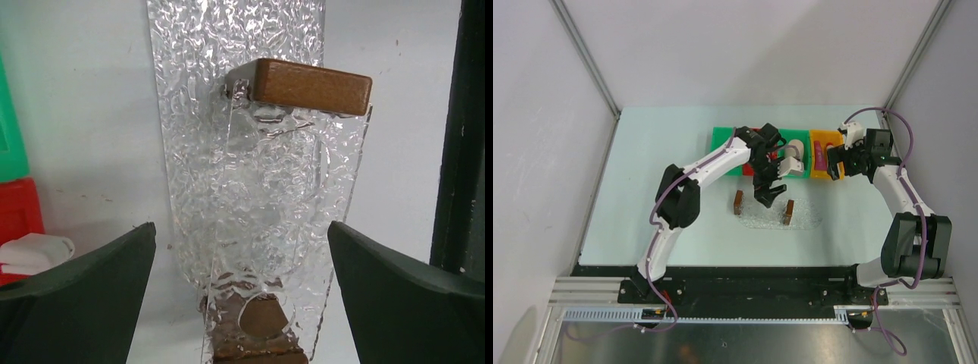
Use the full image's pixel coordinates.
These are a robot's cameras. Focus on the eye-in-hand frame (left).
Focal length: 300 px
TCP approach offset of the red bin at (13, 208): 1 centimetre
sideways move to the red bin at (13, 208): Left by 12 centimetres
